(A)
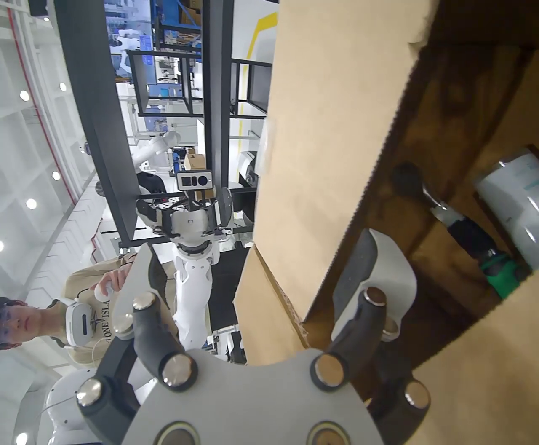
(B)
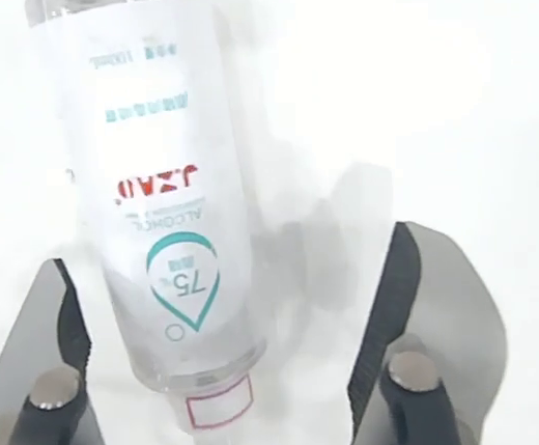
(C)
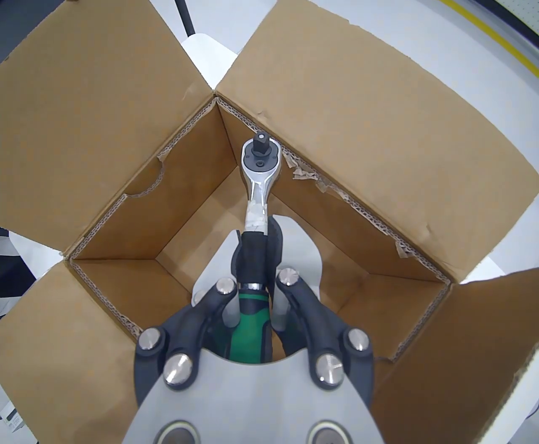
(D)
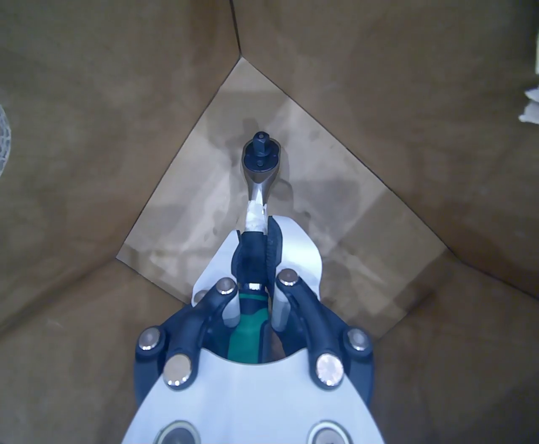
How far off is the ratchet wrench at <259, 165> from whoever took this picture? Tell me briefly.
Looks like 14.4 centimeters.

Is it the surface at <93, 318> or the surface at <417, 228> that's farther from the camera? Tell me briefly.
The surface at <417, 228>.

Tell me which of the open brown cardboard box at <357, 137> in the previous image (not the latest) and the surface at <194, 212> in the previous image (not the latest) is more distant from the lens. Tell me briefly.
The surface at <194, 212> in the previous image (not the latest).

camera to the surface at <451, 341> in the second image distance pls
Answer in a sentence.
It's 8.8 centimeters away.

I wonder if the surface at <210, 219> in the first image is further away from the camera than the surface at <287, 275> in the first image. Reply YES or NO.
YES.

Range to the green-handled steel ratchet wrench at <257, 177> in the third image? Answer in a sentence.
It's about 13.5 centimeters away.

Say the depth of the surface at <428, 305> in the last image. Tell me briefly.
Estimated at 20.4 centimeters.

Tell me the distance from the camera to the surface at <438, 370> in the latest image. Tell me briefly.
About 15.3 centimeters from the camera.

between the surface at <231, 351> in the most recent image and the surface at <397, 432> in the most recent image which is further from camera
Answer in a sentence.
My answer is the surface at <397, 432> in the most recent image.

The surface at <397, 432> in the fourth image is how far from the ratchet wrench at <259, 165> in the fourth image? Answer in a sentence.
It's about 22.2 centimeters.

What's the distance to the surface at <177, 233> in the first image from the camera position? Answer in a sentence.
It's 31.7 centimeters away.

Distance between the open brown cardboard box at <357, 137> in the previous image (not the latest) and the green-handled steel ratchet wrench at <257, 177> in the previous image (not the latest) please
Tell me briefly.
12.4 centimeters or so.

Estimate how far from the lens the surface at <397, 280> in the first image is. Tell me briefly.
Maybe 7.3 centimeters.

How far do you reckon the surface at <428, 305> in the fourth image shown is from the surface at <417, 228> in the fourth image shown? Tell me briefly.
Around 8.1 centimeters, point to point.

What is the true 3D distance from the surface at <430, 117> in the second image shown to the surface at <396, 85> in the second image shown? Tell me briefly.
Around 1.3 centimeters, point to point.

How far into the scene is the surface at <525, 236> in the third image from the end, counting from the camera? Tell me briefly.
Around 15.0 centimeters.

